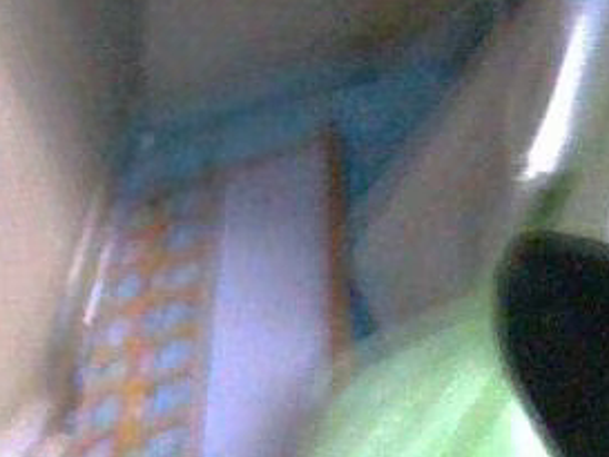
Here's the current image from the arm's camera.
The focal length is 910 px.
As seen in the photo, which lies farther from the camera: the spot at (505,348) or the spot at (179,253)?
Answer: the spot at (179,253)
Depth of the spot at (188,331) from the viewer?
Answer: 0.636 m
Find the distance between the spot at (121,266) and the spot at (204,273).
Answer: 0.074 m
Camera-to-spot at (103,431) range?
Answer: 0.606 m
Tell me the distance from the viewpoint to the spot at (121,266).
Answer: 0.696 m
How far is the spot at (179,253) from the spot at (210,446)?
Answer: 0.167 m
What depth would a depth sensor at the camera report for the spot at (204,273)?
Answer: 0.666 m
